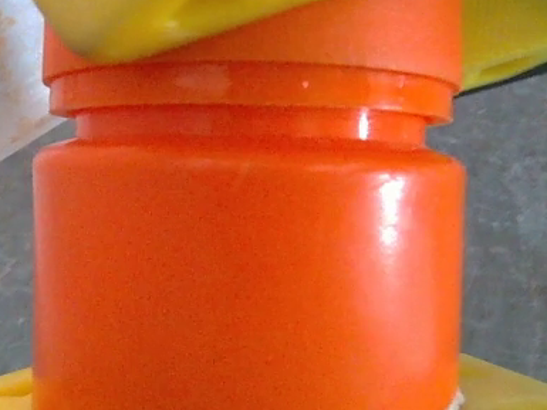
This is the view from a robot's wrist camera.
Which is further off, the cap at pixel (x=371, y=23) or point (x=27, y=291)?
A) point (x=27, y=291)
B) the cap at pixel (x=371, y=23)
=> A
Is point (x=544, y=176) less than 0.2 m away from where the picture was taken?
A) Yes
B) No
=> B
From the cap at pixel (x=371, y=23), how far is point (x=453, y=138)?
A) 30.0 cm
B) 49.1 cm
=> B
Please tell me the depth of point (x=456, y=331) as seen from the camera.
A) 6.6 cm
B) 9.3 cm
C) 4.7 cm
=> A
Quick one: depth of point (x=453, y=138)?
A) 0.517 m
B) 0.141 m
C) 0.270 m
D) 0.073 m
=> A
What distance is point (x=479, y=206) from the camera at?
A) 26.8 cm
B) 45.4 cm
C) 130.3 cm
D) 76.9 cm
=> B
